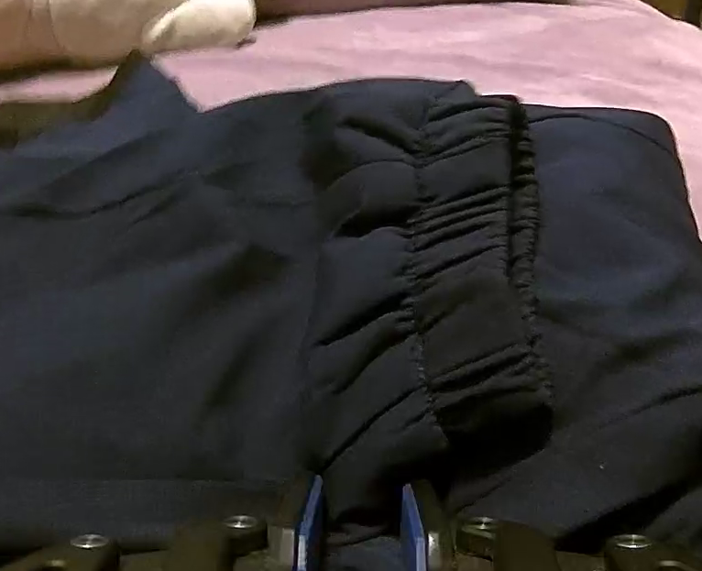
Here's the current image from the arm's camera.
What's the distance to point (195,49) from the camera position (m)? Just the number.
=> 0.513
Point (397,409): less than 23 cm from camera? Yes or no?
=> yes
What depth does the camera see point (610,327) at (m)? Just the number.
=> 0.134
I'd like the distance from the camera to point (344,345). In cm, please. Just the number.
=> 14.5
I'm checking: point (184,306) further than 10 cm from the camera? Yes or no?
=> yes
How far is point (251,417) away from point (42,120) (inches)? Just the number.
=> 11.6
